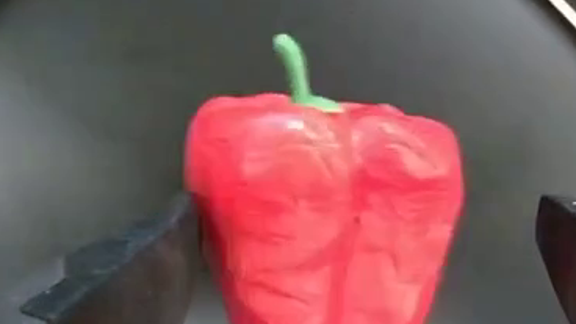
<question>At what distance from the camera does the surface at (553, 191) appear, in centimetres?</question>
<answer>18.8</answer>
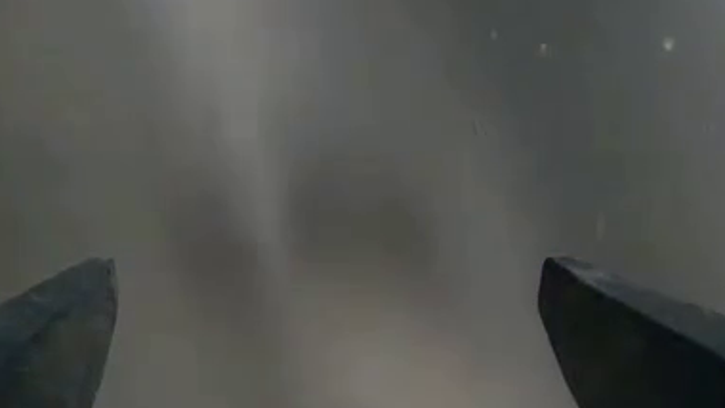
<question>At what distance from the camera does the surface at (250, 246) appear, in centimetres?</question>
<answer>23.0</answer>
